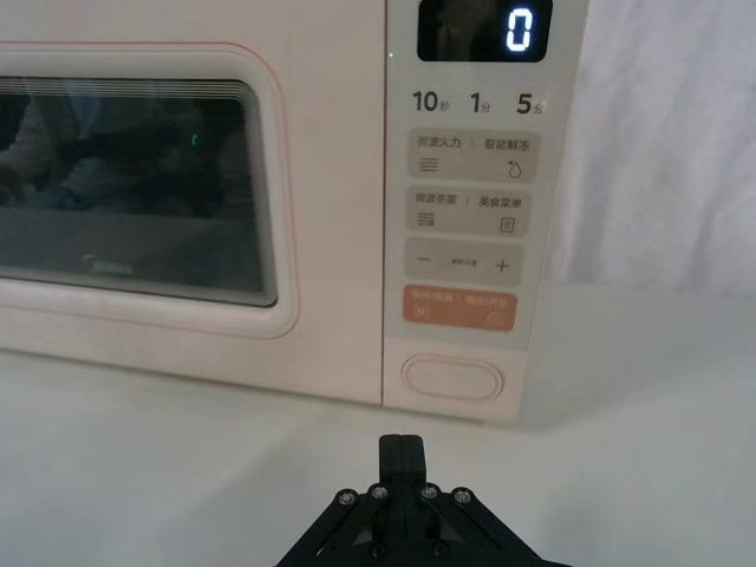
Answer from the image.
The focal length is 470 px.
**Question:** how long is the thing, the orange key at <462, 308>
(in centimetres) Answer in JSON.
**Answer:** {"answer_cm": 5.8}

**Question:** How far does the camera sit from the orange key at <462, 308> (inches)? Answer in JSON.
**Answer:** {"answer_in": 9.6}

